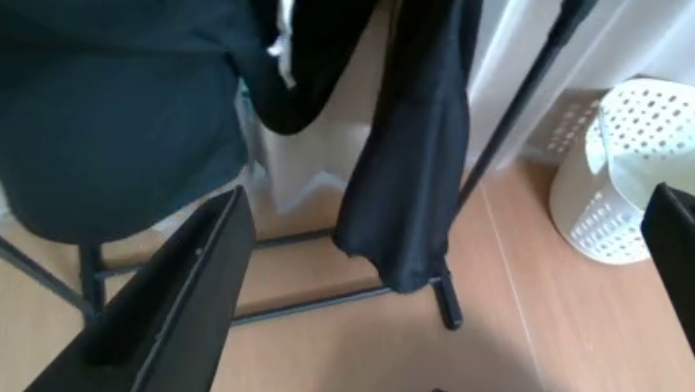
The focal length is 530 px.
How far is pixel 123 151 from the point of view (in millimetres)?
467

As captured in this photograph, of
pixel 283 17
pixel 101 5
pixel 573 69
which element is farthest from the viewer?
pixel 573 69

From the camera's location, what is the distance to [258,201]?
4.263 feet

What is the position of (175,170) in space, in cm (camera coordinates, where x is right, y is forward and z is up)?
(-16.2, 52.8, 2.3)

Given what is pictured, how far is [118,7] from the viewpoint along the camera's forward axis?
340mm

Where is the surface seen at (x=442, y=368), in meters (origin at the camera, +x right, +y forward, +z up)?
(0.220, 1.175, -0.396)

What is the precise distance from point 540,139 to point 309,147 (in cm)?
61.7

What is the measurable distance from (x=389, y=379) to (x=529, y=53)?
74.3 centimetres

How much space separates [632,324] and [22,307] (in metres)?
1.416

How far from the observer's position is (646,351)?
1221 mm

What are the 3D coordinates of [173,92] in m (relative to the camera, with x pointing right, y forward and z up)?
(-0.143, 0.465, 0.086)

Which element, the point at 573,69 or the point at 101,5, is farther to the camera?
the point at 573,69

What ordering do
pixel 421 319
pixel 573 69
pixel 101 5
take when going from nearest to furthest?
pixel 101 5 → pixel 573 69 → pixel 421 319

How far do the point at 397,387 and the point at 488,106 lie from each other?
642 mm

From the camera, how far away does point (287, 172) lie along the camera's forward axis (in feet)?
3.786

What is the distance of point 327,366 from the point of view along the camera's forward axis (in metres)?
1.161

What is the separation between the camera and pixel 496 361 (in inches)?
46.83

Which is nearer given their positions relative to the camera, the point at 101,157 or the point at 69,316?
the point at 101,157

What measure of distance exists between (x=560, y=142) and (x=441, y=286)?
51.0 centimetres

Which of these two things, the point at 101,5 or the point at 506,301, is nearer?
the point at 101,5

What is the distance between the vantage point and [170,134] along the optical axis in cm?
49.0

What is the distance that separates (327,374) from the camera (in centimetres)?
115.1

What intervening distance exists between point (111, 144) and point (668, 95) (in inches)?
48.08
